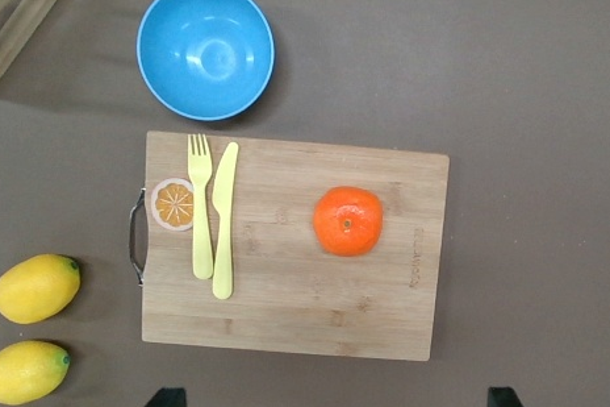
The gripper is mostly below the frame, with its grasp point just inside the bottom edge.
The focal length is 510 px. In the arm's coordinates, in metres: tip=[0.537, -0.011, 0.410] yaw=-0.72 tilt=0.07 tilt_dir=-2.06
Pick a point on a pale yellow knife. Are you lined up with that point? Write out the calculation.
Pale yellow knife: at (225, 179)
Going straight down, the gripper lands at: (355, 213)
Error right in the image ≈ -0.141 m
Error up in the image ≈ 0.033 m
Image right, in the arm's axes = (cos(yaw), sin(yaw)) = (cos(-0.72), sin(-0.72)) = (0.752, -0.659)
Image up, in the arm's axes = (-sin(yaw), cos(yaw)) = (0.659, 0.752)
Move = error right · image right + error up · image up = -0.141 · (0.752, -0.659) + 0.033 · (0.659, 0.752) = (-0.084, 0.118) m
Target = tip + move = (0.537, -0.011) + (-0.084, 0.118) = (0.453, 0.107) m
Distance to move = √((-0.084)² + 0.118²) = 0.145 m
Lined up (within 0.02 m)? 0.145 ≥ 0.02, so no
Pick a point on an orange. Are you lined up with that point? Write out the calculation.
Orange: at (347, 214)
Going straight down, the gripper lands at: (355, 213)
Error right in the image ≈ -0.008 m
Error up in the image ≈ 0.001 m
Image right, in the arm's axes = (cos(yaw), sin(yaw)) = (cos(-0.72), sin(-0.72)) = (0.752, -0.659)
Image up, in the arm's axes = (-sin(yaw), cos(yaw)) = (0.659, 0.752)
Move = error right · image right + error up · image up = -0.008 · (0.752, -0.659) + 0.001 · (0.659, 0.752) = (-0.005, 0.006) m
Target = tip + move = (0.537, -0.011) + (-0.005, 0.006) = (0.532, -0.005) m
Distance to move = √((-0.005)² + 0.006²) = 0.008 m
Lined up (within 0.02 m)? 0.008 < 0.02, so yes
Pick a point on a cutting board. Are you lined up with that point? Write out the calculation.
Cutting board: at (304, 299)
Going straight down, the gripper lands at: (355, 213)
Error right in the image ≈ -0.061 m
Error up in the image ≈ -0.104 m
Image right, in the arm's axes = (cos(yaw), sin(yaw)) = (cos(-0.72), sin(-0.72)) = (0.752, -0.659)
Image up, in the arm's axes = (-sin(yaw), cos(yaw)) = (0.659, 0.752)
Move = error right · image right + error up · image up = -0.061 · (0.752, -0.659) + (-0.104) · (0.659, 0.752) = (-0.114, -0.038) m
Target = tip + move = (0.537, -0.011) + (-0.114, -0.038) = (0.423, -0.049) m
Distance to move = √((-0.114)² + (-0.038)²) = 0.120 m
Lined up (within 0.02 m)? 0.120 ≥ 0.02, so no
